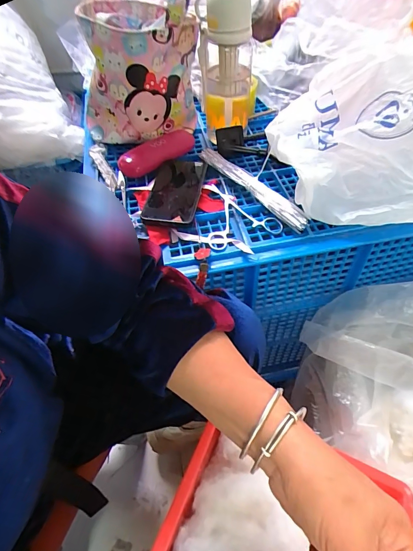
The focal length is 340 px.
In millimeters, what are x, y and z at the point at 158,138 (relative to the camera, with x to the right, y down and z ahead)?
(-87, -248, 603)

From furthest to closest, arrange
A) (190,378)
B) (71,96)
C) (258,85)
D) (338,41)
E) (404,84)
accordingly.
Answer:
(71,96)
(258,85)
(338,41)
(404,84)
(190,378)

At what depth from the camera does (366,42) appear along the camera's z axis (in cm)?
47.4

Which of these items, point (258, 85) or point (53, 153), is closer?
point (258, 85)

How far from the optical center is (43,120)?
0.797 m

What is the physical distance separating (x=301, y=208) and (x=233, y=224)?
0.103 m

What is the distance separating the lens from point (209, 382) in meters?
0.300

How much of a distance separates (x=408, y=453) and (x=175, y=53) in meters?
0.714

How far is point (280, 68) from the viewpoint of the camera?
0.587 m

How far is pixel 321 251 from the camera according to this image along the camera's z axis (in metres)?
0.476

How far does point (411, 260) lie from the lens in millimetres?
560

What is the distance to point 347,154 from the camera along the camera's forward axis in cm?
46.8

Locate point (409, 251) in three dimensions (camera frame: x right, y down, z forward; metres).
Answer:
(0.325, -0.039, 0.537)

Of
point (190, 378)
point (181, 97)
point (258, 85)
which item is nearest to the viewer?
point (190, 378)

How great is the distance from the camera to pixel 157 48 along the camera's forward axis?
50.9 cm

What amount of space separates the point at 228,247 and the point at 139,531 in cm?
63.1

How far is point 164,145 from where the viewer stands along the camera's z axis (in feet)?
1.970

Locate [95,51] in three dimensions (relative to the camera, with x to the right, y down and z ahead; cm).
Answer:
(-17.0, -34.5, 51.1)

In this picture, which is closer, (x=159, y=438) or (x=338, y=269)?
(x=338, y=269)

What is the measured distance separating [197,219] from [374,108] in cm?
28.2

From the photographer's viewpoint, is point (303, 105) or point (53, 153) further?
point (53, 153)

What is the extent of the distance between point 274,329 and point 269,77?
47.5 cm

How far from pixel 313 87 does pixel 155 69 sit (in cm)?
24.9
